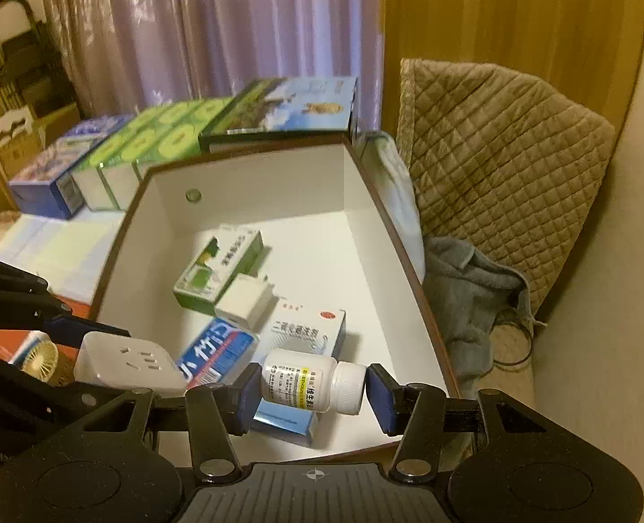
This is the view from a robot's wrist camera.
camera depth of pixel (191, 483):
50 millimetres
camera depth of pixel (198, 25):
1106 millimetres
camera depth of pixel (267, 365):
132 millimetres
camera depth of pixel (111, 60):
1261 millimetres
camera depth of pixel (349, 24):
1105 millimetres
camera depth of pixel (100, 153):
477 millimetres
